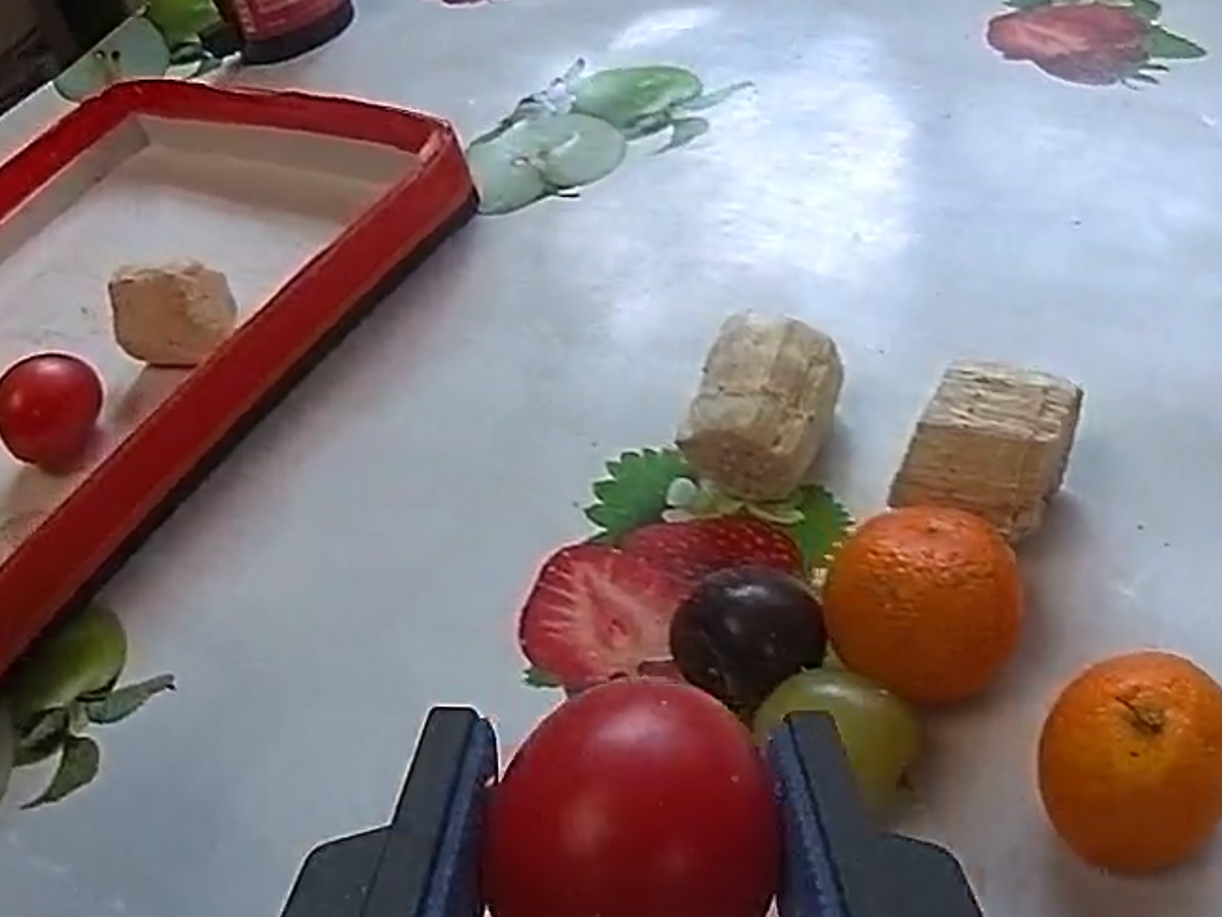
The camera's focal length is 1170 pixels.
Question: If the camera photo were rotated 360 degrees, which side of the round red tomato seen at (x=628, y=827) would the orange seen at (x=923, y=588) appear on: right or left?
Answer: right

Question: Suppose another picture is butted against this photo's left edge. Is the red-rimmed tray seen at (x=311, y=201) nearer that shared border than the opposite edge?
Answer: yes

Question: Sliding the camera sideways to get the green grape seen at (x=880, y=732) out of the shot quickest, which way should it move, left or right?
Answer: left

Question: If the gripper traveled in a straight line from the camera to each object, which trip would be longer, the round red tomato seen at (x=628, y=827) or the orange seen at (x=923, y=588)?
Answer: the orange

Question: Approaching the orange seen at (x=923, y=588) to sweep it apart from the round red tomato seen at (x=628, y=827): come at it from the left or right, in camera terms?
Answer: left

